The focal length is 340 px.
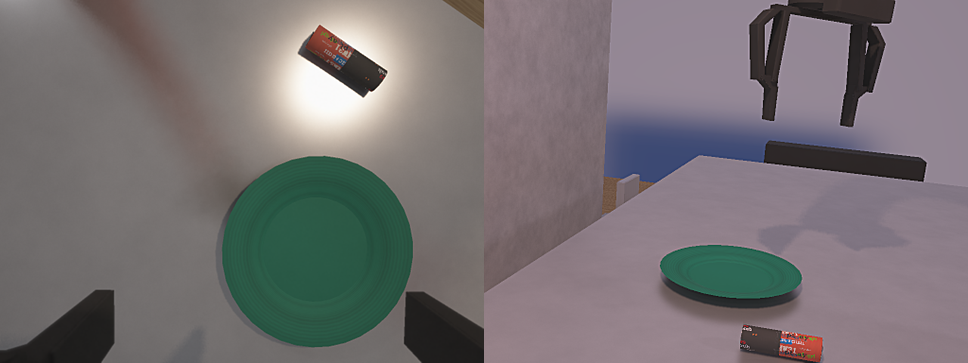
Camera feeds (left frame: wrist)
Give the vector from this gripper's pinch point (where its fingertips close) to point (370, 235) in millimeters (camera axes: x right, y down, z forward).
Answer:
(108, 4, 189)

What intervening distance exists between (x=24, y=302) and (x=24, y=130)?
0.15 meters

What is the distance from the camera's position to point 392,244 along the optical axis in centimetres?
29.5

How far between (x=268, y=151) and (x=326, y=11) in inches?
5.27

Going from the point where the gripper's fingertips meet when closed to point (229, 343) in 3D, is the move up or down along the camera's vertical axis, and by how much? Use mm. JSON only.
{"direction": "down", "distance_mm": 102}

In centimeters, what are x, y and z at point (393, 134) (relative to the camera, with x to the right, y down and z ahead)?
(13.6, -4.2, 30.4)

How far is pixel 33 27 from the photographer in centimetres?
28.8

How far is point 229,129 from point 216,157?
2.8 cm

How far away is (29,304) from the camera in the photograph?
296 millimetres

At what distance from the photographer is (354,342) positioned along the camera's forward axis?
1.013 ft

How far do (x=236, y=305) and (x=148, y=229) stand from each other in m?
0.10

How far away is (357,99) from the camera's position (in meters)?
0.30

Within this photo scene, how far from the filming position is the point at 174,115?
0.29 metres

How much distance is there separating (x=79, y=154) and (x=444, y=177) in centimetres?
32.6

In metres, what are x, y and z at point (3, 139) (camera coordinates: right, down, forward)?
(-0.204, -0.036, 0.290)

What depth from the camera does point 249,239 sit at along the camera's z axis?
0.29m

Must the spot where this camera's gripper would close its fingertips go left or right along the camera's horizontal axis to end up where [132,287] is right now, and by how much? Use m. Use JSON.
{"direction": "left", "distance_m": 0.103}

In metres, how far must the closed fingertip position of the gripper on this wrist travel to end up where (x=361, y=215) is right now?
0.21

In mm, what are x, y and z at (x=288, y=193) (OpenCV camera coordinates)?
(40, 11, 293)

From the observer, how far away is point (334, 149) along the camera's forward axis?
0.30 meters

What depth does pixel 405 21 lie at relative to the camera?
30.1 centimetres

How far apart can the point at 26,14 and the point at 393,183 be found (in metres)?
0.35
